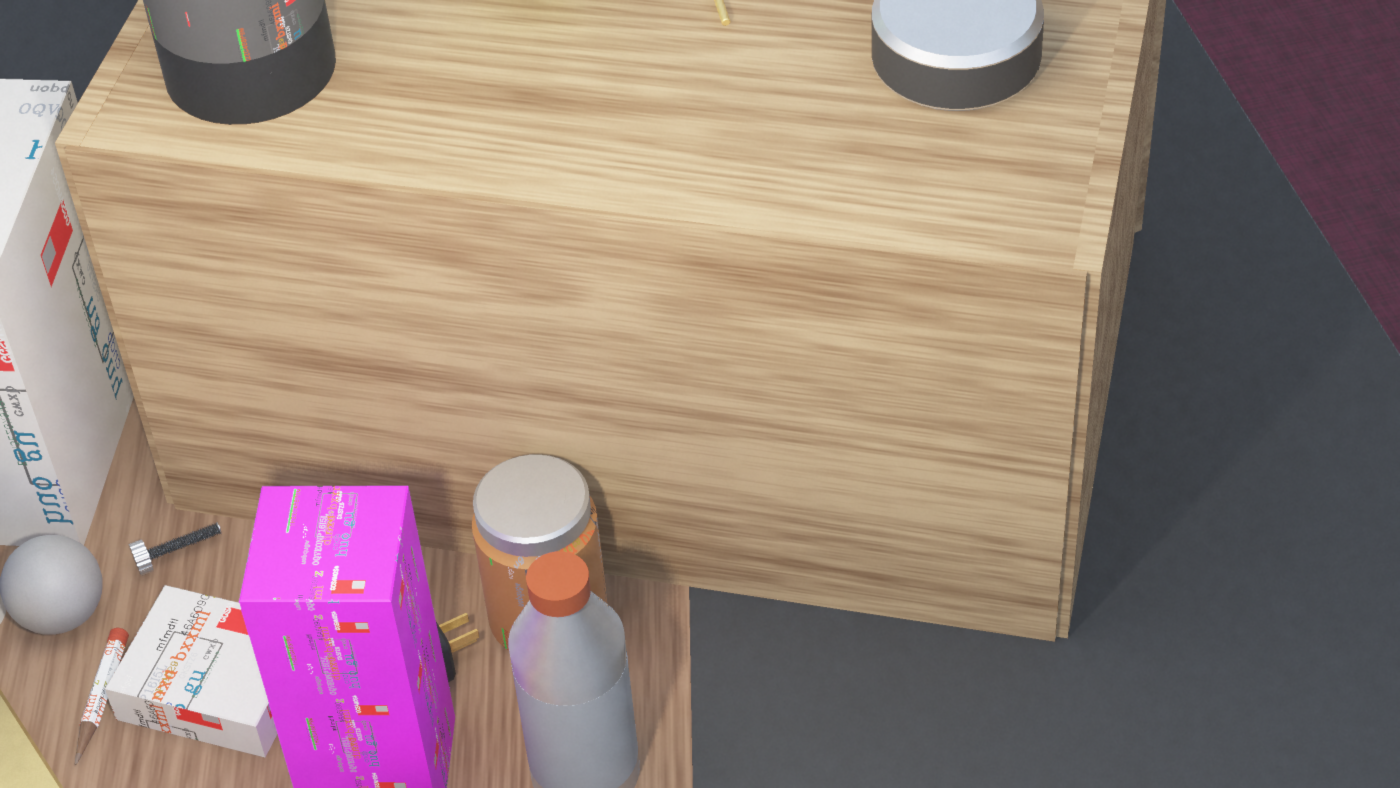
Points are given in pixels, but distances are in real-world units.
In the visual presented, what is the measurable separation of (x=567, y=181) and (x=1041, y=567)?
327 millimetres

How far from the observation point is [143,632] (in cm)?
139.1

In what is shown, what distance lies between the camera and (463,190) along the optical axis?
1.250 m

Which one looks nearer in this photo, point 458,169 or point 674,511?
point 458,169

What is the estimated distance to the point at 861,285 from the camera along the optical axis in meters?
1.227

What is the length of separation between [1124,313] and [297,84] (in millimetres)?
543

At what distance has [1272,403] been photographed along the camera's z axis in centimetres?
150.3

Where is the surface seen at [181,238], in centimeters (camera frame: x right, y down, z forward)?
(-26.4, -7.9, 131.3)

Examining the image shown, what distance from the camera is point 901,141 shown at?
1258 millimetres

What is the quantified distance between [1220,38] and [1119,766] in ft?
6.096

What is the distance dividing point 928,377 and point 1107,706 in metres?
0.226

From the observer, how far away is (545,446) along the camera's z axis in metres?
1.370

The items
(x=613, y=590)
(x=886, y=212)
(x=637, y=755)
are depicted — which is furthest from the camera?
(x=613, y=590)

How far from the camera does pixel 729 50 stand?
131.1 cm

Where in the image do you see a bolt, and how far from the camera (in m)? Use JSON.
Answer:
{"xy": [158, 550], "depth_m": 1.453}

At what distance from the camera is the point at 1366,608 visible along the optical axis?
1399mm

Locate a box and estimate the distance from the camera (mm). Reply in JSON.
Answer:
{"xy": [194, 675], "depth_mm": 1370}

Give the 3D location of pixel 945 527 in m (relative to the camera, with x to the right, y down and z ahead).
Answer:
(0.128, 0.070, 1.344)

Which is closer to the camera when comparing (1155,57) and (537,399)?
(537,399)
